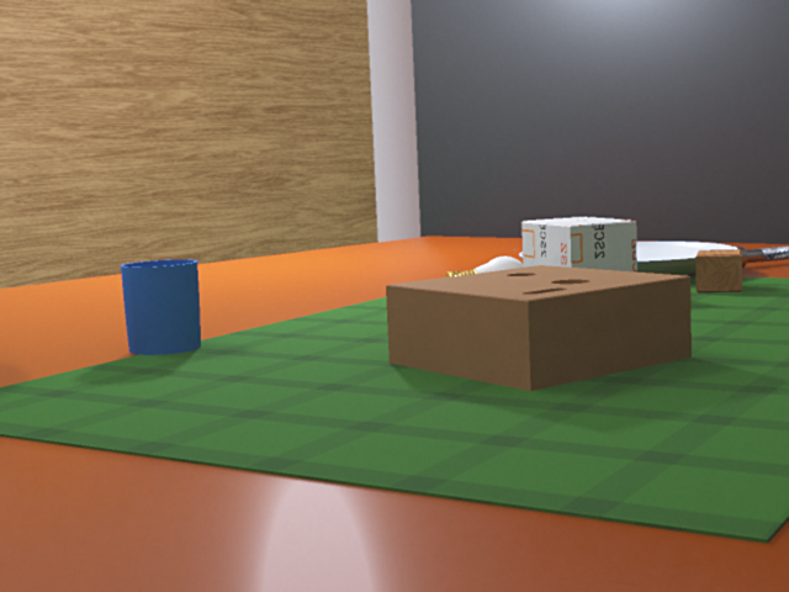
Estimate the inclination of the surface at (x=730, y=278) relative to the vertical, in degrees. 0 degrees
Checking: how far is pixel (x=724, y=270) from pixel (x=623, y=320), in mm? 254mm
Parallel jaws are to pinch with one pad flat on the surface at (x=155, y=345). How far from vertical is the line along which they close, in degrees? 87 degrees
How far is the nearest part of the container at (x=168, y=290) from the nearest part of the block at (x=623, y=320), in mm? 113mm
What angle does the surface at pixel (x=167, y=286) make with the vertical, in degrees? 1 degree
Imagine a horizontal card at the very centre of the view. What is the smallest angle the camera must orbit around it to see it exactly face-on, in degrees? 83 degrees
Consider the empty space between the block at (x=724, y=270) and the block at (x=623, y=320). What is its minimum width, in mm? 176mm
